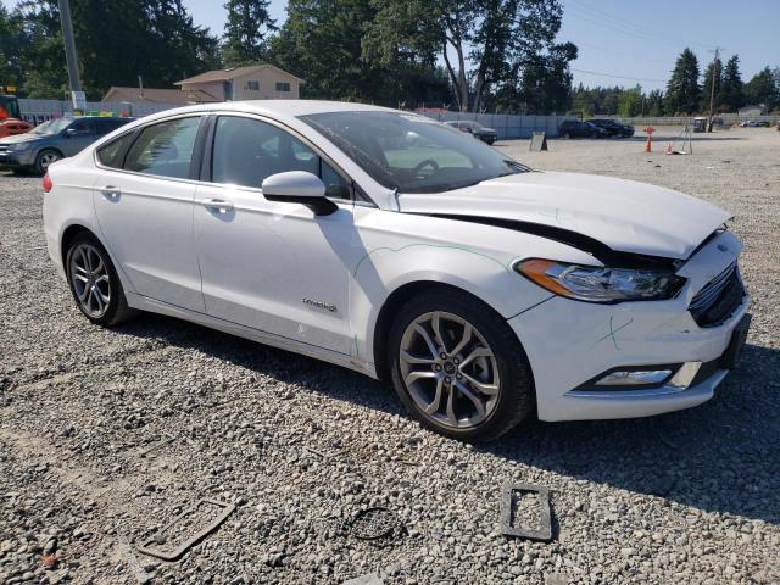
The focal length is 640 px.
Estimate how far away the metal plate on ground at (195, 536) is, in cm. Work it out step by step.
Opposite edges: (155, 559), (235, 501)
Actual size ~ 38.9 cm
Size in the image = sqrt((235 - 155)**2 + (559 - 501)**2) = 99 px
Depth = focal length * actual size / size in the image = 640 * 38.9 / 99 = 251.5 cm
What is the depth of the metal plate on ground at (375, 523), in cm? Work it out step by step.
Opposite edges: (349, 523), (400, 523)
Actual size ~ 20.2 cm
Size in the image = 400 - 349 = 51 px
Depth = focal length * actual size / size in the image = 640 * 20.2 / 51 = 253.5 cm
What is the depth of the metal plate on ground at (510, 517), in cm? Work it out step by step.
Opposite edges: (527, 483), (527, 539)
Actual size ~ 22.7 cm
Size in the image = 539 - 483 = 56 px
Depth = focal length * actual size / size in the image = 640 * 22.7 / 56 = 259.4 cm
